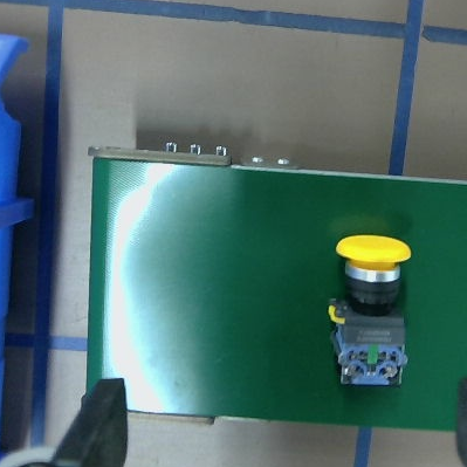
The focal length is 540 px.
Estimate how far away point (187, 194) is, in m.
0.310
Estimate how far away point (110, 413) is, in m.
0.130
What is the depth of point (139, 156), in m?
0.305
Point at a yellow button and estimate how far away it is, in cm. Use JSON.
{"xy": [366, 251], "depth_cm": 30.0}
